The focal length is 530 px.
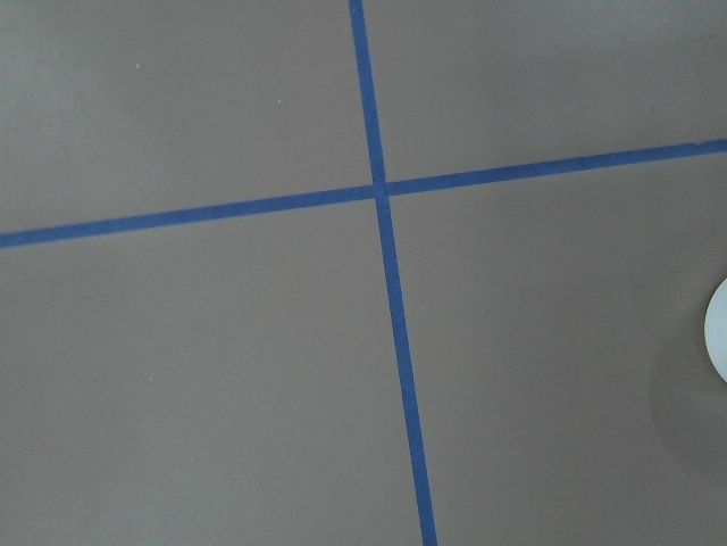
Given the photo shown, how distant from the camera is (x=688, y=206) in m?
0.376

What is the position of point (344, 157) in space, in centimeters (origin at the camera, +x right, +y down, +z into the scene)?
(-1.4, -8.4, 37.4)

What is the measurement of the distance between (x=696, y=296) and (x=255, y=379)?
1.041ft

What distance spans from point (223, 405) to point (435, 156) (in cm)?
22.9

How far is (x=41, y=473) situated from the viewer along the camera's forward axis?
14.13 inches

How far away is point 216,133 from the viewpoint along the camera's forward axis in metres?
0.374

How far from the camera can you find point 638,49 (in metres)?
0.382

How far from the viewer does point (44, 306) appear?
0.365 meters

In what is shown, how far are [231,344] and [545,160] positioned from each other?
0.842 ft

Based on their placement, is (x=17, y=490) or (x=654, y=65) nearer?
(x=17, y=490)

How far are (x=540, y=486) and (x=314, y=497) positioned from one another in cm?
15.7

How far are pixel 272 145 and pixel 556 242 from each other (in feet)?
0.697

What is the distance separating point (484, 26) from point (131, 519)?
1.390ft

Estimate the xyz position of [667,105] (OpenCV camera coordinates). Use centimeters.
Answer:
(21.9, -12.3, 38.0)

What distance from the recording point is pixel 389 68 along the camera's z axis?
37.8 cm

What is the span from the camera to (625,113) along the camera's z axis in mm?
379

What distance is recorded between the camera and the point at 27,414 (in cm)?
36.1

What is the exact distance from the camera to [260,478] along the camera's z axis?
362mm

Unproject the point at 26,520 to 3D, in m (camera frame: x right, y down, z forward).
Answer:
(-0.230, 0.166, 0.357)
